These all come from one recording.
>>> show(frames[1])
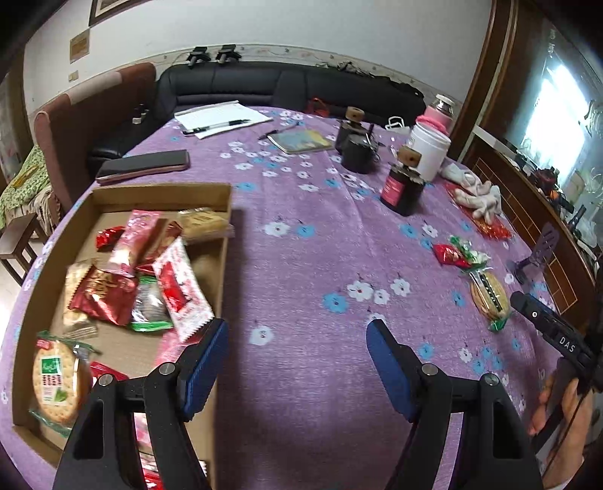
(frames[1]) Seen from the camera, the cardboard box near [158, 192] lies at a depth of 22.7 cm.
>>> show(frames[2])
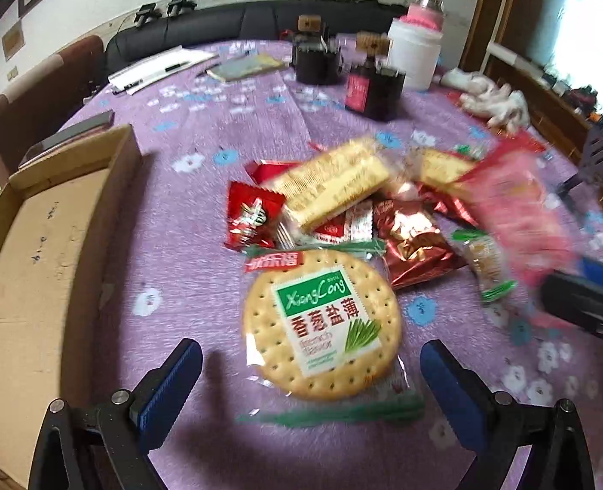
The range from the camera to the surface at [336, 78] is 30.6 cm.
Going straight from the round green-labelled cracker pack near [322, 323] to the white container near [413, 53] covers 39.2 cm.
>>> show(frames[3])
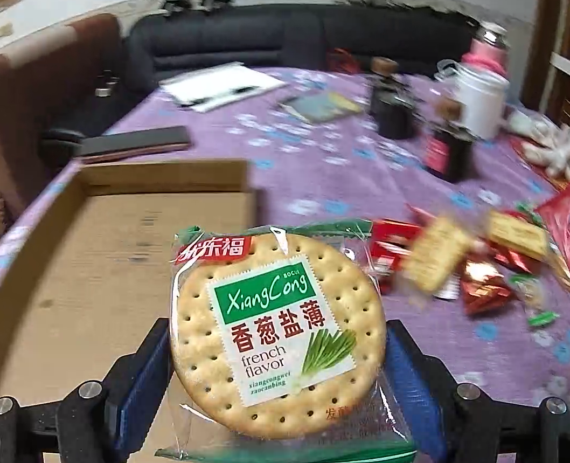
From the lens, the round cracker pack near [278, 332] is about 10.5 cm away.
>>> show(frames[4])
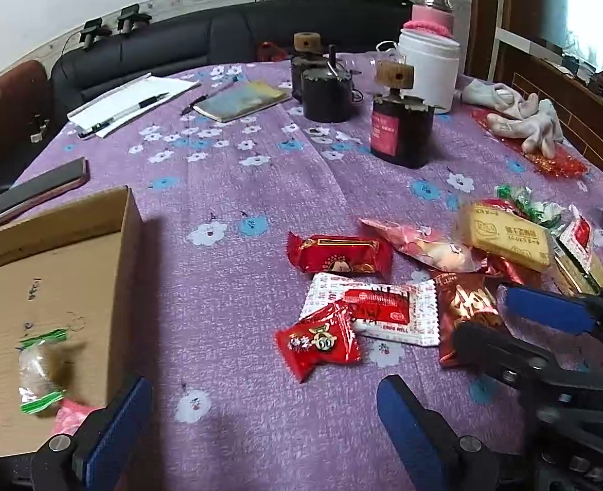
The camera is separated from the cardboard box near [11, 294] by 17.8 cm.
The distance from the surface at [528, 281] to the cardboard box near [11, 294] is 39.9 cm.
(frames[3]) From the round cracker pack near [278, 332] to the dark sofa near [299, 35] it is 146.7 cm.
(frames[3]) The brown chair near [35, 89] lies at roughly 97.0 cm from the camera.
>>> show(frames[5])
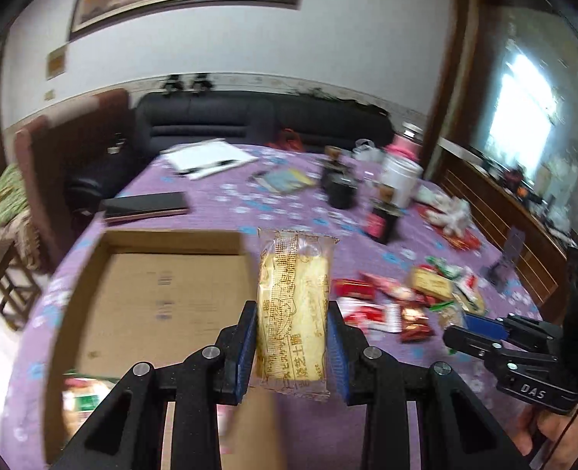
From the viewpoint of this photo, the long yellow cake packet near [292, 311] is 11.0 cm away.
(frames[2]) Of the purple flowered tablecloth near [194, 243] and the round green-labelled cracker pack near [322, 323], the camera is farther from the purple flowered tablecloth.
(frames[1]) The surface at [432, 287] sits 24.0 cm from the camera.
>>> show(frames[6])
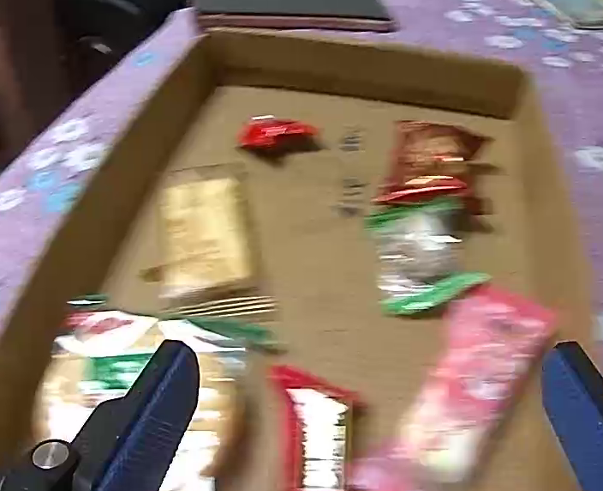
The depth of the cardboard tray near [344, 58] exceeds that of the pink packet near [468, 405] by 13.5 cm.
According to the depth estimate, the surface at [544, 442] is 17.0 cm from the camera.
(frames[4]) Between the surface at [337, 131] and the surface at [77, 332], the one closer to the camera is the surface at [77, 332].
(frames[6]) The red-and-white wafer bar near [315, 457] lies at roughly 15.7 cm from the camera.
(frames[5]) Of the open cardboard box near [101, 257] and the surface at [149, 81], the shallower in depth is the open cardboard box near [101, 257].
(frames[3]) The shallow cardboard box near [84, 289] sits 24.1 cm from the camera.
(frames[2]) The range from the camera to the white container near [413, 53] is 28.5 cm.
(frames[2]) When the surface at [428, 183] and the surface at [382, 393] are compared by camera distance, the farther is the surface at [428, 183].
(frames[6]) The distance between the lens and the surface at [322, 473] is 15.3 cm.
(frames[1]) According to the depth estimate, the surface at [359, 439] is 13.4 cm from the camera.
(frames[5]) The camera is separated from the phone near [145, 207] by 34.4 cm.
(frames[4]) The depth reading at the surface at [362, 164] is 27.3 cm.
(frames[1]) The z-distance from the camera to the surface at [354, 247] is 25.7 cm.
